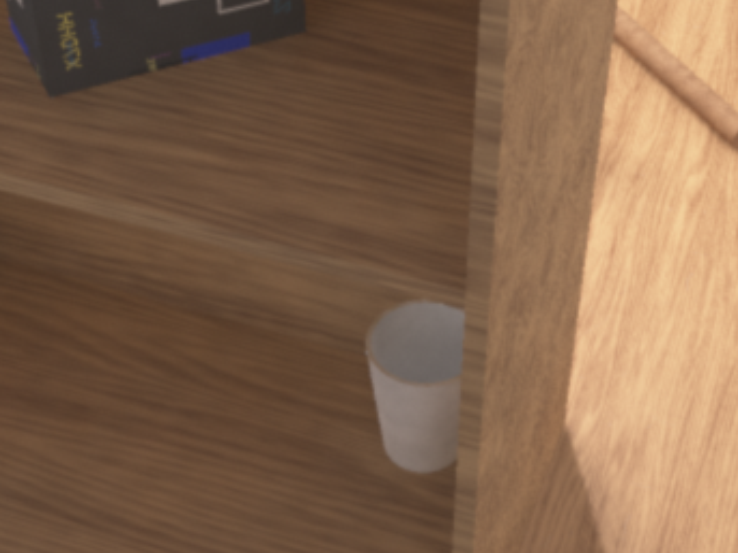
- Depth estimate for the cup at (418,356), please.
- about 91.0 centimetres
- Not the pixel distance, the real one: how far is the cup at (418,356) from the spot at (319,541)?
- about 13.1 centimetres
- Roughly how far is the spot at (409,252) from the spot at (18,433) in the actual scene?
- about 42.5 centimetres
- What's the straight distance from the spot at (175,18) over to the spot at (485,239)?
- about 21.4 centimetres
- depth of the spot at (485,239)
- about 56.2 centimetres
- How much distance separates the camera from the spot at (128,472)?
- about 91.3 centimetres
